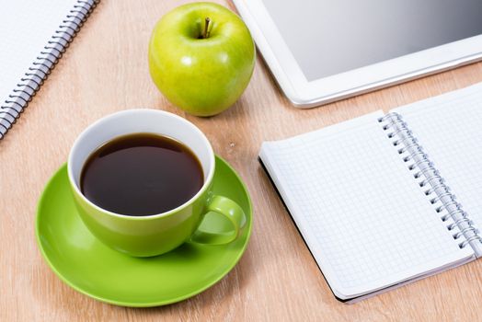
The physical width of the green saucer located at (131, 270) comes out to 133 mm.
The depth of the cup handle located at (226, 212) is 615 mm.
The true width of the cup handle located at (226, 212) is 32 mm.
